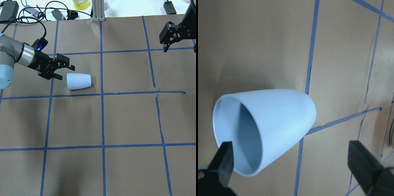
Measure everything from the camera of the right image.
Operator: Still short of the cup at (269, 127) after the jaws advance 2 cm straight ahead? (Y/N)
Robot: N.
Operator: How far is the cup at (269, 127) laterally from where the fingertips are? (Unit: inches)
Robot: 0.7 in to the left, approximately.
